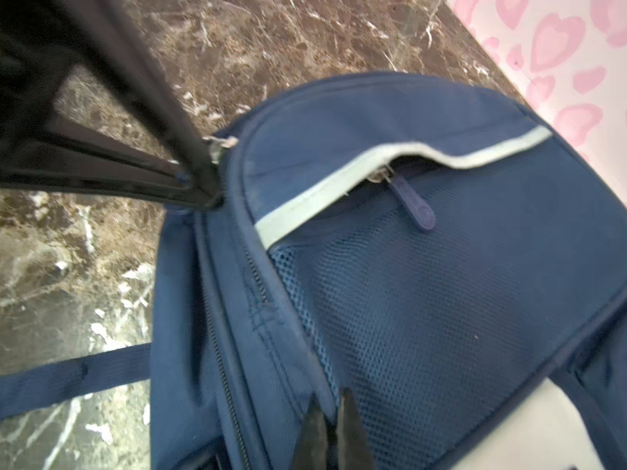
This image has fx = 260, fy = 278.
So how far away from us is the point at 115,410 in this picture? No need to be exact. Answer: I'd estimate 19 centimetres.
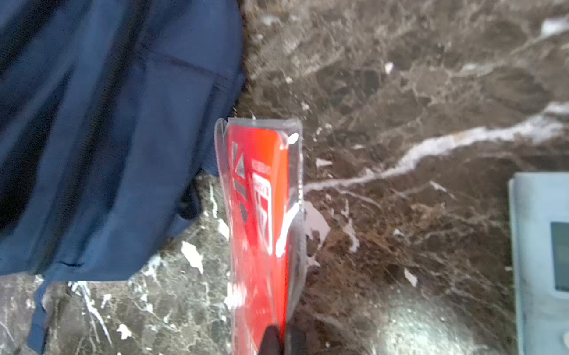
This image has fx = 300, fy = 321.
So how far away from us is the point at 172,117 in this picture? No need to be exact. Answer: I'd estimate 18 centimetres.
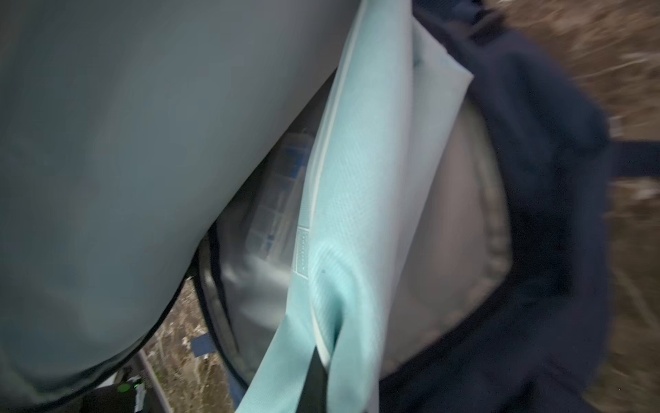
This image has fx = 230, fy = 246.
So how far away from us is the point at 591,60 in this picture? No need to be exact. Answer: I'd estimate 19 centimetres.
